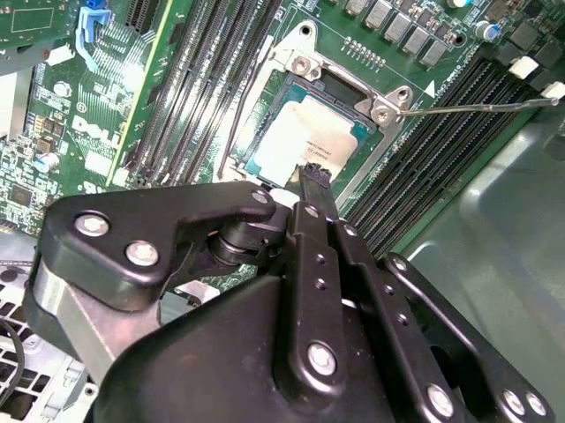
Q1. What is the direct line distance between the thin locking lever @ (477, 107) and the cpu @ (300, 142)?
[A] 8 cm
[B] 4 cm
[C] 2 cm
A1. A

Q2. Which is at less depth: the thin locking lever @ (477, 107) or the cpu @ (300, 142)?
[A] the cpu
[B] the thin locking lever
A2. B

Q3. What's the depth of pixel (282, 60) in this frame?
[A] 25 cm
[B] 16 cm
A3. B

Q4. Do you think pixel (550, 144) or pixel (56, 330) is closer to the camera?
[A] pixel (550, 144)
[B] pixel (56, 330)
A4. B

Q5. Are the camera and pixel (180, 165) separated by more than 8 cm?
[A] No
[B] Yes
A5. B

Q6. Could you estimate how far pixel (189, 25) is from the camera?
[A] 26 cm
[B] 16 cm
[C] 9 cm
A6. B

Q7. Pixel (391, 250) is further than pixel (353, 243) by how much?
[A] 10 cm
[B] 5 cm
A7. A

Q8. What's the distance between pixel (282, 60) and pixel (189, 25)?
[A] 7 cm
[B] 4 cm
[C] 2 cm
[D] 3 cm
A8. B

